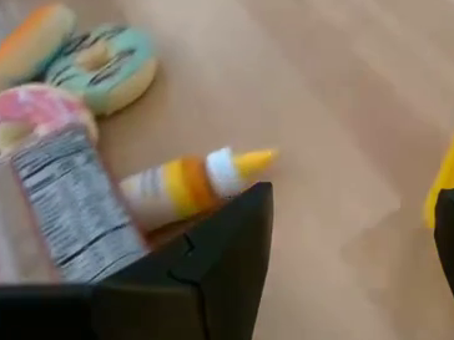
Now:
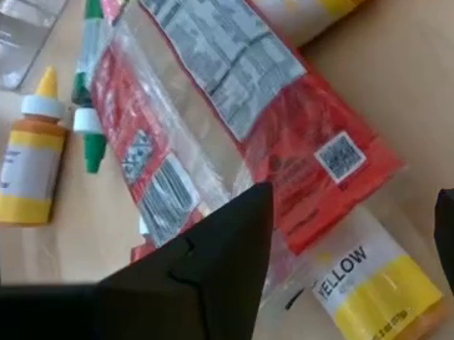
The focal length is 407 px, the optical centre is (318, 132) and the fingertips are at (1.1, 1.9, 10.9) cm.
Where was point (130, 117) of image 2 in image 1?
out of view
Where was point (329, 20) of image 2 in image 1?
[177, 218]
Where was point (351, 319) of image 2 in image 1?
out of view
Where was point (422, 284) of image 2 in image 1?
out of view
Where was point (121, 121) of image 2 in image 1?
out of view
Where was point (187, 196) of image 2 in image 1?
out of view
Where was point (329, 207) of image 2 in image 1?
out of view
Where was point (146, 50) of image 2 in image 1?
[3, 210]
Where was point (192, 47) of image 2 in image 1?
[53, 220]
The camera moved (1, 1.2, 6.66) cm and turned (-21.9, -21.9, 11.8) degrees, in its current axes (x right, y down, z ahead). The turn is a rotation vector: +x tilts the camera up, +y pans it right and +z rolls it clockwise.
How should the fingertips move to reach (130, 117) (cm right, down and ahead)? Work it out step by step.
Same point in image 1: out of view, so can't triangulate
Depth by eye ≈ 18.9 cm
Right of the camera = (x - centre x) * depth / focal length = (130 - 318) * 18.9 / 407 = -8.7 cm
Down from the camera = (y - centre y) * depth / focal length = (117 - 132) * 18.9 / 407 = -0.7 cm
Offset = (right, down, depth) - fingertips = (-8.7, -0.7, 18.9) - (1.1, 1.9, 10.9) = (-9.8, -2.6, 8.0) cm
Between the fingers? no
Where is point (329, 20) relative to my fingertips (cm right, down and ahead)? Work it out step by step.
Same point in image 1: (177, 218)
Lens distortion: small
Without the rotation = (177, 218) rotated by (21.9, 21.9, -11.8) degrees = (343, 69)
Shift in y = 69 - 20 = 49 px
Pixels from centre = 69 - 132 = -63 px
Depth = (focal length * move down - pixels from centre * move ahead) / shift = (407 * 1.2 - (-63) * 6.66) / 49 = (488.4 - (-419.58)) / 49 = 907.98 / 49 = 18.5 cm
Right of the camera = (x - centre x) * depth / focal length = (329 - 318) * 18.5 / 407 = 0.5 cm
Down from the camera = (y - centre y) * depth / focal length = (20 - 132) * 18.5 / 407 = -5.1 cm
Offset = (right, down, depth) - fingertips = (0.5, -5.1, 18.5) - (1.1, 1.9, 10.9) = (-0.6, -7.0, 7.6) cm
Between the fingers? no
